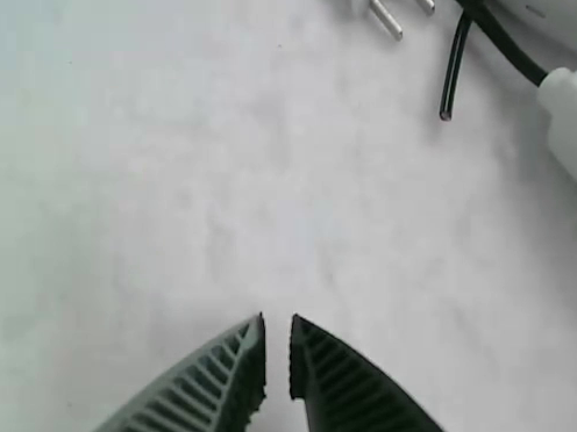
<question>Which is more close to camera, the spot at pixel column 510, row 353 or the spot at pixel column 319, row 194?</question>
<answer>spot at pixel column 510, row 353</answer>
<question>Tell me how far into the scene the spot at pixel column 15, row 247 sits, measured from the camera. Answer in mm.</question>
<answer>170</answer>
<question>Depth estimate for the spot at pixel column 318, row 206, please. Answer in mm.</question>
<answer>149</answer>
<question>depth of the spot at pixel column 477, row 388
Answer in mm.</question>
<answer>128</answer>
